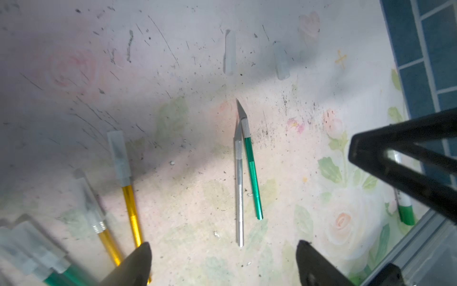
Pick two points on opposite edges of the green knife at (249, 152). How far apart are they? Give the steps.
Physical size ≈ 12.4 cm
Endpoints: (241, 106), (261, 219)
Apparent size = sqrt((261 - 241)^2 + (219 - 106)^2) = 115 px
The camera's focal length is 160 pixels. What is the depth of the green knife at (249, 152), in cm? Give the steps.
Distance = focal length * physical size / apparent size = 160 * 12.4 / 115 = 17.3 cm
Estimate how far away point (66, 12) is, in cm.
13.3
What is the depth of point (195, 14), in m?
0.165
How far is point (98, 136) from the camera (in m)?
0.142
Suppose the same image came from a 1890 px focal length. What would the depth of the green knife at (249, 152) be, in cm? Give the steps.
Distance = focal length * physical size / apparent size = 1890 * 12.4 / 115 = 203.8 cm
